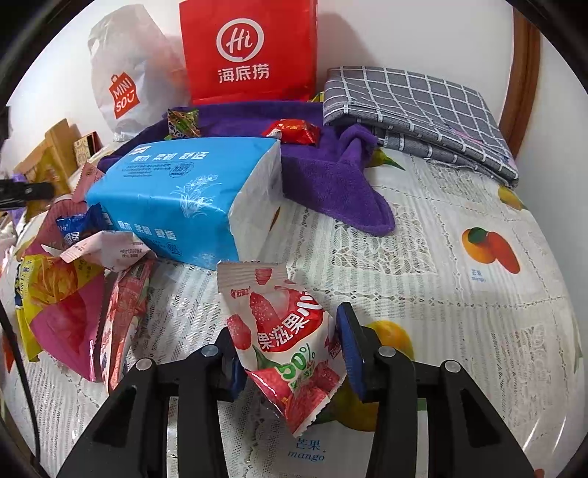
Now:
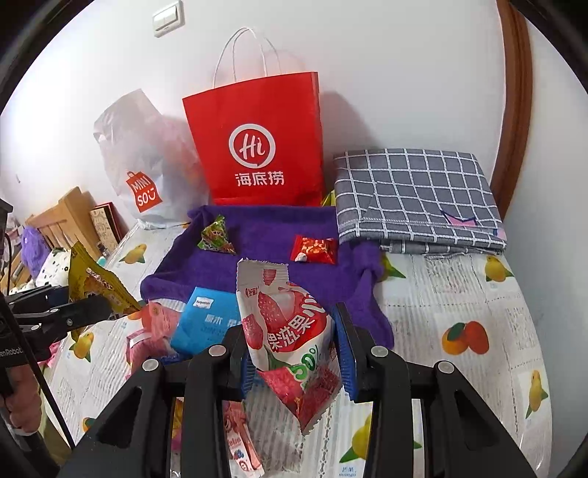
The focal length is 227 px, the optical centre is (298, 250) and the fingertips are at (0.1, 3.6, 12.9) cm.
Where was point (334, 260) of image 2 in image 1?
[316, 141]
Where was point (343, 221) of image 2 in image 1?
[329, 104]
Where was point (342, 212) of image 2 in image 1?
[330, 98]
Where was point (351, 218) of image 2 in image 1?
[340, 101]
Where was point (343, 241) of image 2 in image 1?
[327, 121]
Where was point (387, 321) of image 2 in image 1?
[384, 202]
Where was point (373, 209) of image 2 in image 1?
[366, 100]
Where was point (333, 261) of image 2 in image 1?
[314, 140]
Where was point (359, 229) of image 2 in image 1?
[348, 108]
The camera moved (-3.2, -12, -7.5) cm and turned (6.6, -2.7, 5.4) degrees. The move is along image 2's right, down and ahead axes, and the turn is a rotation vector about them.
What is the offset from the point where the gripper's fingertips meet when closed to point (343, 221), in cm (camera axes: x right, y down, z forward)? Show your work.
In image 1: (329, 104)
Lens distortion: too large to triangulate
Depth by eye ~ 34.6 cm
Right of the camera = (x - centre x) * depth / focal length = (343 - 298) * 34.6 / 227 = 6.9 cm
Down from the camera = (y - centre y) * depth / focal length = (221 - 250) * 34.6 / 227 = -4.4 cm
From the fingertips = (right, down, depth) - fingertips = (6.9, -4.4, 34.6) - (0.1, 3.6, 12.9) = (6.8, -8.0, 21.7) cm
Is that point where the fingertips would close? no
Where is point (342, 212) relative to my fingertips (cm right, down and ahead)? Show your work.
In image 1: (330, 98)
Lens distortion: too large to triangulate
Depth by eye ~ 35.6 cm
Right of the camera ~ 7.1 cm
Down from the camera ~ -6.1 cm
From the fingertips = (right, down, depth) - fingertips = (7.1, -6.1, 35.6) - (0.1, 3.6, 12.9) = (7.0, -9.7, 22.7) cm
Is that point where the fingertips would close? no
